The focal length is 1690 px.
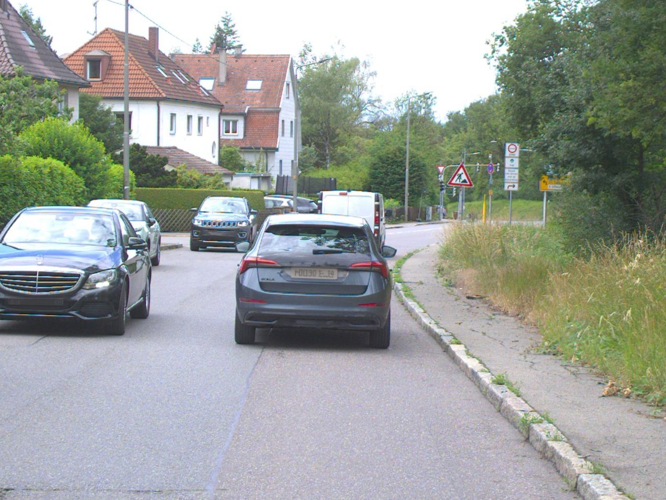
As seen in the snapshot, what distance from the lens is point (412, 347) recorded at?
19.5 m

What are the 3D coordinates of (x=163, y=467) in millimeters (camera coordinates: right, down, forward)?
(-1001, 1272, 9998)

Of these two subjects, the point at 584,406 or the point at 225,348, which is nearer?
the point at 584,406

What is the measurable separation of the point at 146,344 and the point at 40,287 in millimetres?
1458

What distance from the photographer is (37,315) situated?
734 inches

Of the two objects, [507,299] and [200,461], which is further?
[507,299]

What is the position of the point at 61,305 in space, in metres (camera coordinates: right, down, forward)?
(-3.00, 0.61, 18.74)

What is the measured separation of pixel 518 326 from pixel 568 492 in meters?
12.4

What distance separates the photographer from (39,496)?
9.07 metres

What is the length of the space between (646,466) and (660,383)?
3.77m

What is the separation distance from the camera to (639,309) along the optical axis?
16.8 metres

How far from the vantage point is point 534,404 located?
12.8 m

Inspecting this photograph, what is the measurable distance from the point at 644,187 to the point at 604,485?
2861cm

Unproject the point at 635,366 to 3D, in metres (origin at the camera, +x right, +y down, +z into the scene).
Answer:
(2.72, 1.04, 15.25)

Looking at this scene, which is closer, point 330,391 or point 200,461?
point 200,461

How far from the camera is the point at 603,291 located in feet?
52.5

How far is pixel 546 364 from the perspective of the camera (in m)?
16.2

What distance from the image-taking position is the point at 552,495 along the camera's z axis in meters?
9.41

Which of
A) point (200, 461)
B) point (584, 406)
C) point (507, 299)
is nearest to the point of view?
point (200, 461)

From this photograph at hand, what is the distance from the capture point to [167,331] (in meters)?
19.9

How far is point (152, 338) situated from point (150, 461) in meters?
8.84

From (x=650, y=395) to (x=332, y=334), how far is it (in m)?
5.03

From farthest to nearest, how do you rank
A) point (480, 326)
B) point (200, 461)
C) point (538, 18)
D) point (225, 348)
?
1. point (538, 18)
2. point (480, 326)
3. point (225, 348)
4. point (200, 461)
